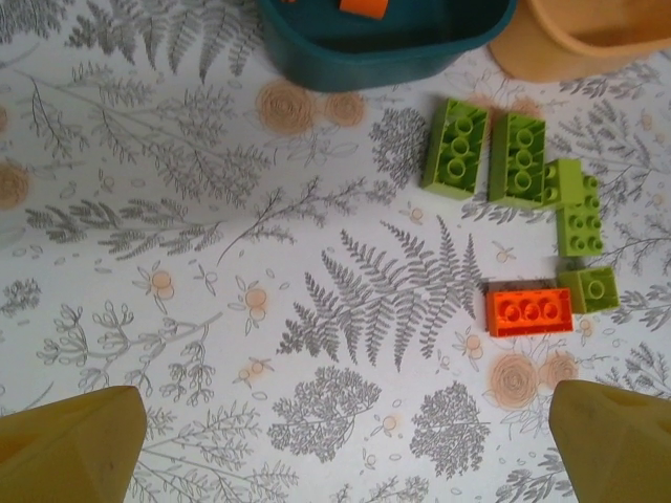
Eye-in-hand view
Question: By how much, and which way, is the loose orange brick off to the side of the gripper?
A. 14 centimetres to the left B. 14 centimetres to the right
Answer: B

Question: Does the green bricks lie on the left-hand or right-hand side of the gripper?
A. left B. right
Answer: B

Question: How far should I advance the hand so its fingertips are level with the loose orange brick?
A. 8 centimetres B. 18 centimetres
Answer: B

Question: How far should I advance the hand so its fingertips are level with the green bricks?
A. 86 centimetres B. 169 centimetres C. 44 centimetres D. 22 centimetres
Answer: D

